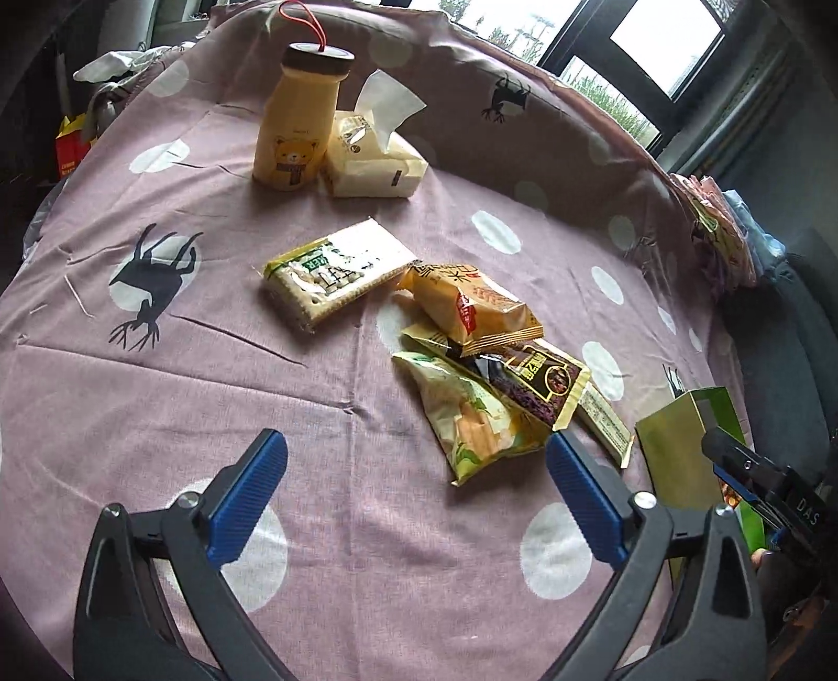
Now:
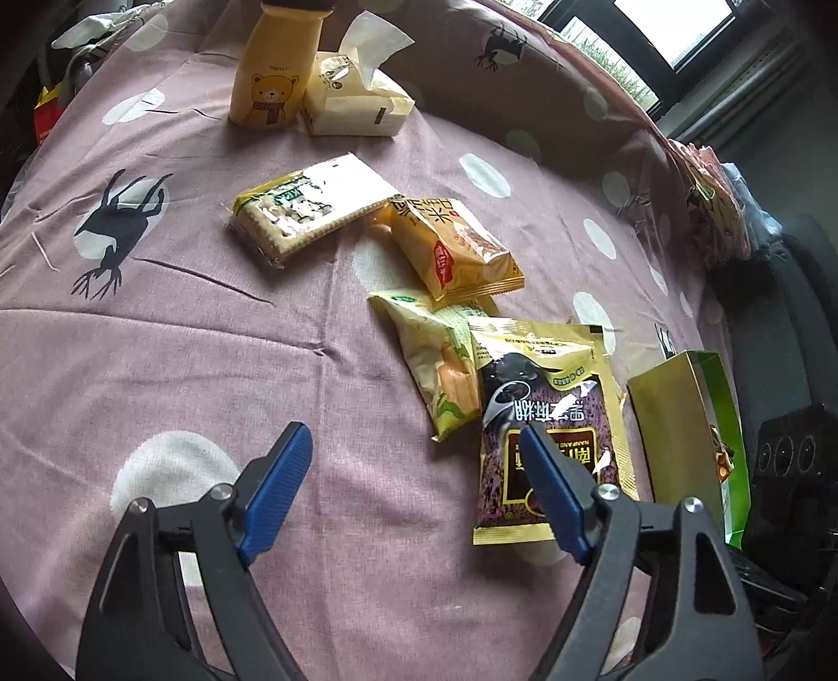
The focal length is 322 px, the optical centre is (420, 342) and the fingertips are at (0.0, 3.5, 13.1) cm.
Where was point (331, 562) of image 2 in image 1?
[359, 597]
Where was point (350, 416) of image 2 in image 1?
[378, 468]
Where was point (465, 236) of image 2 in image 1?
[483, 291]
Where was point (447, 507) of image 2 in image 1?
[465, 548]
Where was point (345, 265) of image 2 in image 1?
[370, 329]
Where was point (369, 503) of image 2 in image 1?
[395, 545]
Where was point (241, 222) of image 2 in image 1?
[272, 287]
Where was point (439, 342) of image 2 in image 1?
[457, 398]
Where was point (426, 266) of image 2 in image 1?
[449, 317]
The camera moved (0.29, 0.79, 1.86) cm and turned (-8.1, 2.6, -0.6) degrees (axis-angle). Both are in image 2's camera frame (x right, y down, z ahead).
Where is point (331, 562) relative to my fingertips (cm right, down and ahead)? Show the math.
In image 1: (359, 597)
Lens distortion: too large to triangulate
Estimated depth ≈ 11.3 cm
Right of the camera ≈ -3.9 cm
Down from the camera ≈ 9.7 cm
Offset = (right, down, depth) - fingertips = (-3.9, 9.7, 11.3) - (0.0, 3.5, 13.1) = (-3.9, 6.2, -1.8) cm
Between the fingers? no
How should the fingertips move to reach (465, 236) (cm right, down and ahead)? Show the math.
In image 1: (483, 291)
Lens distortion: too large to triangulate
Estimated depth ≈ 19.7 cm
Right of the camera ≈ 2.9 cm
Down from the camera ≈ -6.8 cm
Offset = (right, down, depth) - fingertips = (2.9, -6.8, 19.7) - (0.0, 3.5, 13.1) = (2.9, -10.3, 6.6) cm
Between the fingers? no
